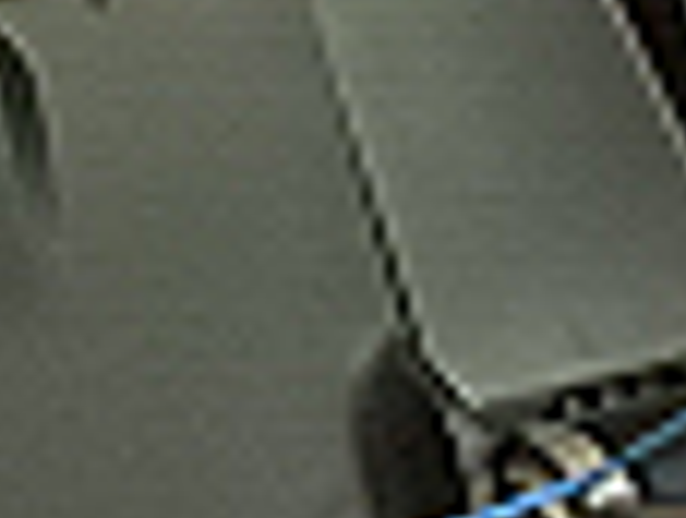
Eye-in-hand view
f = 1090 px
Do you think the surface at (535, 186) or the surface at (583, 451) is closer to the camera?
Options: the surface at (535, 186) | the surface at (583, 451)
the surface at (583, 451)
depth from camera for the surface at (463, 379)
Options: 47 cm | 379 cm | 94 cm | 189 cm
47 cm
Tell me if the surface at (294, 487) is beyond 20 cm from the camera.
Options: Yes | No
Yes
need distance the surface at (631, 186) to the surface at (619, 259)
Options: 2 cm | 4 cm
4 cm
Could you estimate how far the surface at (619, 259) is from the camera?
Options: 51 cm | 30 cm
51 cm
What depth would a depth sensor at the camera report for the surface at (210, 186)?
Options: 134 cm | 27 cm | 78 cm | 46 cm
46 cm
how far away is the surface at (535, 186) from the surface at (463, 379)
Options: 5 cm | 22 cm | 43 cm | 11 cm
11 cm
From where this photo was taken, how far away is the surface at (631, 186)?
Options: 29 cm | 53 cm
53 cm
